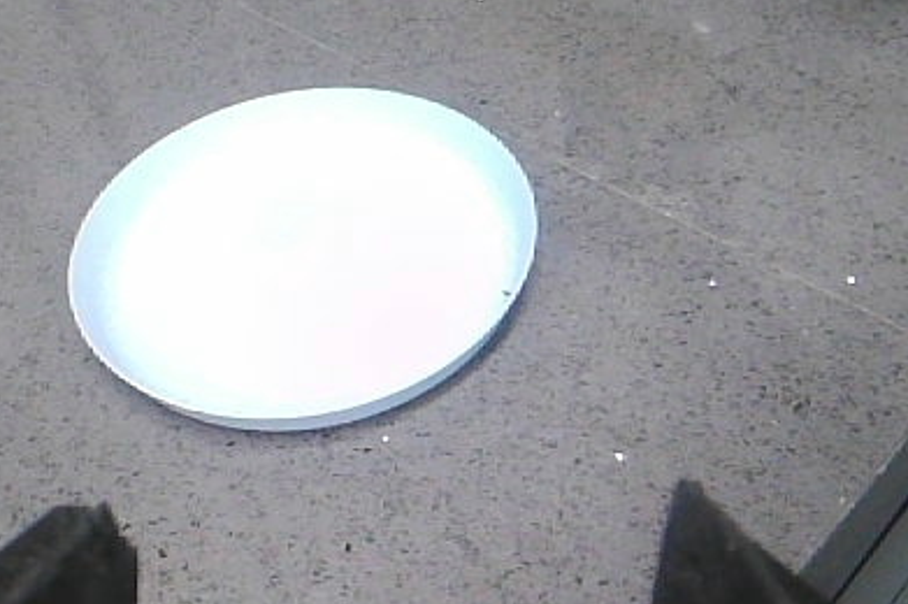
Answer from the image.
width (the plate @ (310,254)) (millimeters):
180
